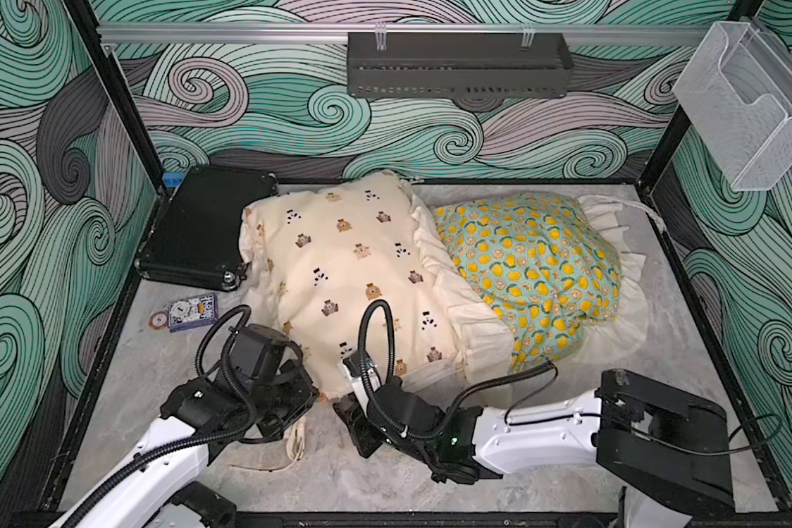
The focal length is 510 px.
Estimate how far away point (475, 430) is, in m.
0.62
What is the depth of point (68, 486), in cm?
80.8
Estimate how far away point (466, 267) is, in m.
0.98
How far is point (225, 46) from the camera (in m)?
1.02
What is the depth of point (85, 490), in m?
0.80
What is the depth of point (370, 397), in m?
0.60
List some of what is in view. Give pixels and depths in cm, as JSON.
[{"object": "blue playing card box", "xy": [194, 311], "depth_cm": 98.9}]
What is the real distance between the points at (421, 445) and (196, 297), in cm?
58.2
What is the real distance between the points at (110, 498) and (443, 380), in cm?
57.3
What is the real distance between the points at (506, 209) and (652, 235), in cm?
36.3
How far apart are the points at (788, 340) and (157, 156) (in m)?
1.32
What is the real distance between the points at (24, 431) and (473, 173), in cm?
101.7
